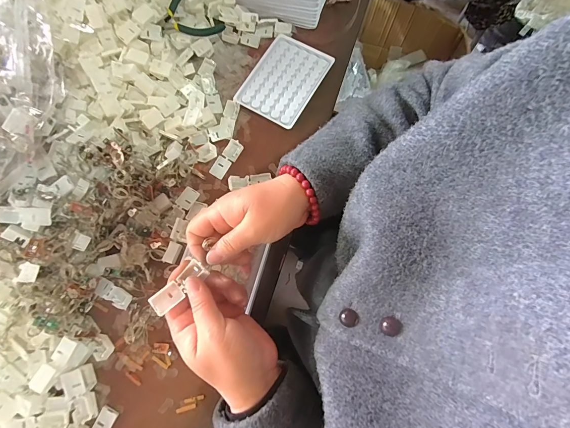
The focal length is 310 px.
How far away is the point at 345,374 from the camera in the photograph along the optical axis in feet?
0.75

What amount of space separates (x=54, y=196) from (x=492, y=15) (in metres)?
1.23

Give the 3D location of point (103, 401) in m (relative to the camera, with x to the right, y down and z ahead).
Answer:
(-0.204, 0.210, 0.346)

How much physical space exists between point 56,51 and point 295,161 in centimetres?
33.7

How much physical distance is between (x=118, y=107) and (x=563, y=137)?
438 mm

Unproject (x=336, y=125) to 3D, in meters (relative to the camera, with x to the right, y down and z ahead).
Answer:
(0.053, -0.090, 0.316)

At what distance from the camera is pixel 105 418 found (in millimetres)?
338

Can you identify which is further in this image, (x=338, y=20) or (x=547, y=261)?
(x=338, y=20)

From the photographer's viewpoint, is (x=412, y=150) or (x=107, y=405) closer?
(x=412, y=150)

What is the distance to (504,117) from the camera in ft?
0.64

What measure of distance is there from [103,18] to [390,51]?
75.8 cm

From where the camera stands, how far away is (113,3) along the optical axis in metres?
0.40

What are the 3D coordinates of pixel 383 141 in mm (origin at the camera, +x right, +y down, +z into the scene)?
(96, -70, 299)

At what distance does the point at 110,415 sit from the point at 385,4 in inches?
38.23

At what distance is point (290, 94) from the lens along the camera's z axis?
0.44 meters

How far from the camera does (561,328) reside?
0.464 feet

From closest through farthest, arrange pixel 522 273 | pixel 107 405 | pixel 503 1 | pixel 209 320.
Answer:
pixel 522 273 < pixel 209 320 < pixel 107 405 < pixel 503 1

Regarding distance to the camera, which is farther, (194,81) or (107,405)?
(194,81)

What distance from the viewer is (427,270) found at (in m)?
0.23

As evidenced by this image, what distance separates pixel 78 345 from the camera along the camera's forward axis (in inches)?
13.66

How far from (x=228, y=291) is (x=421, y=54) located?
889mm

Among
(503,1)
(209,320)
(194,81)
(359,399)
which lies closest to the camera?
(359,399)

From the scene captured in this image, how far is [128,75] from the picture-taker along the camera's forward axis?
400 mm
